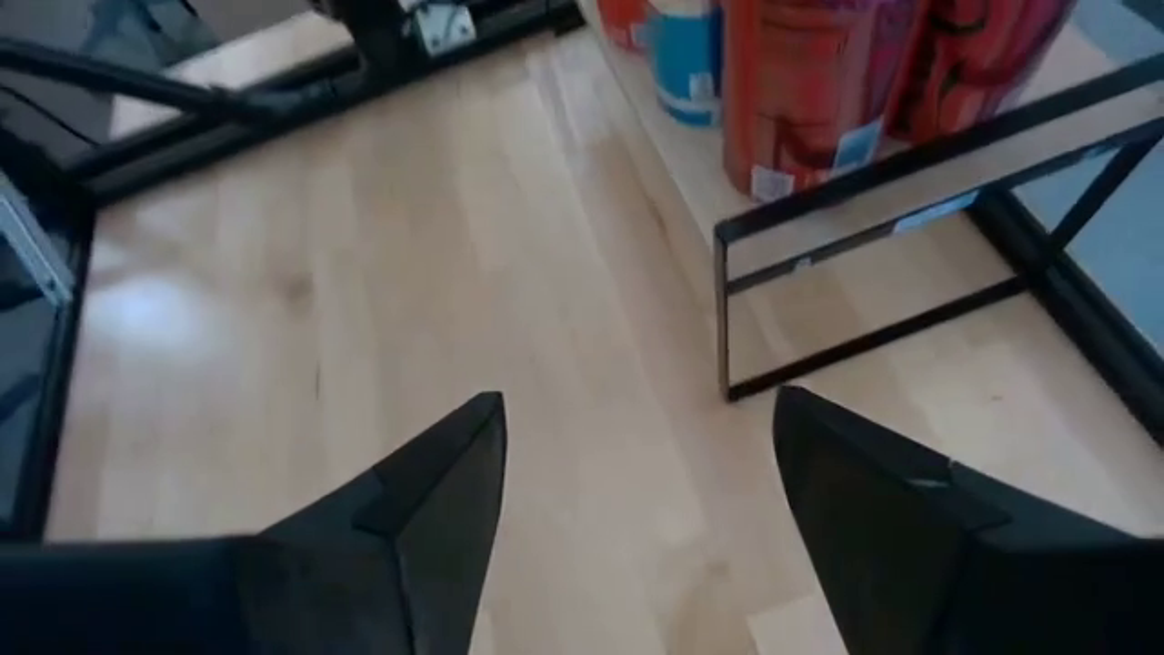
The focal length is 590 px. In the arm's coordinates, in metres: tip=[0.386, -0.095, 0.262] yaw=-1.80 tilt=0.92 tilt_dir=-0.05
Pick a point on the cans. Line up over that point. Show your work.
Cans: at (821, 73)
Where the gripper would land: (705, 594)
Error right in the picture ≈ 0.061 m
Error up in the picture ≈ 0.129 m
Picture right, in the arm's axes = (cos(yaw), sin(yaw)) = (cos(-1.80), sin(-1.80)) = (-0.227, -0.974)
Picture up, in the arm's axes = (-sin(yaw), cos(yaw)) = (0.974, -0.227)
Move = error right × picture right + error up × picture up = 0.061 × (-0.227, -0.974) + 0.129 × (0.974, -0.227) = (0.112, -0.089) m
Target = tip + move = (0.386, -0.095) + (0.112, -0.089) = (0.498, -0.184) m
Length of the move = √(0.112² + (-0.089)²) = 0.143 m
Lined up already (within 0.02 m)? 0.143 ≥ 0.02, so no
